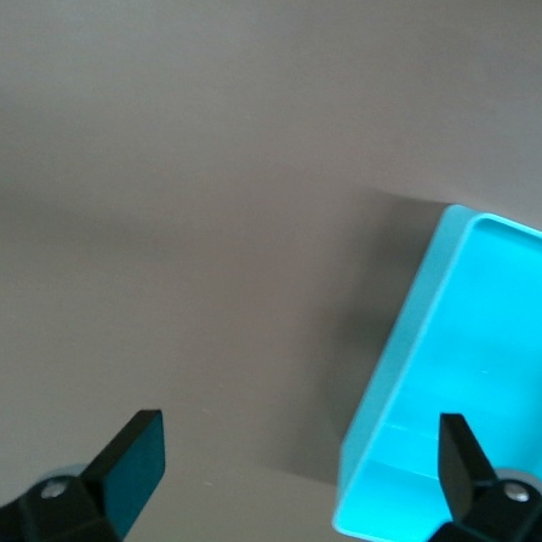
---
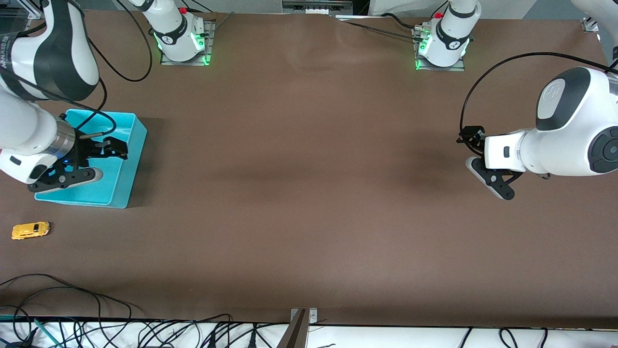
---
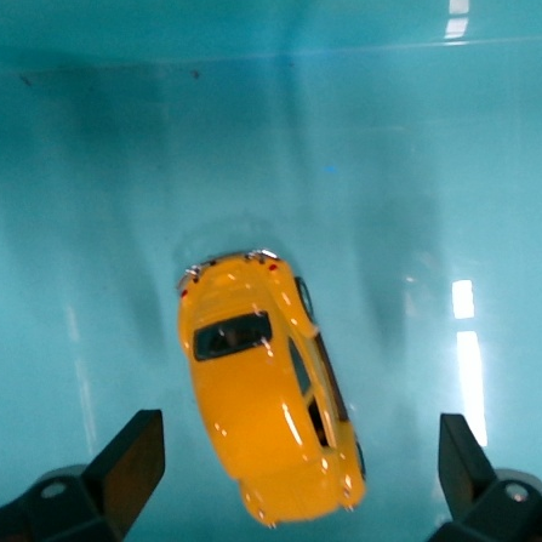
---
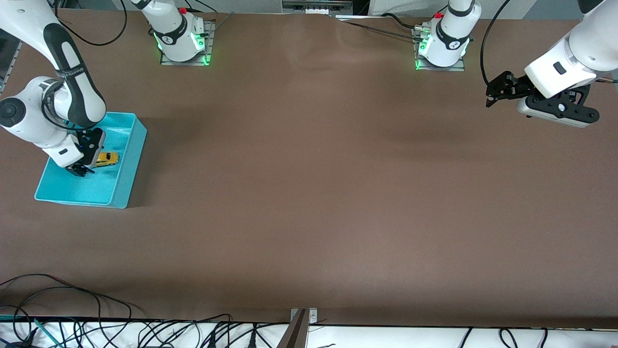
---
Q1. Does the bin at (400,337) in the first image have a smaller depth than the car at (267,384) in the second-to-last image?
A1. No.

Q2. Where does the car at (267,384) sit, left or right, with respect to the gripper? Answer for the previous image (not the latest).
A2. Left.

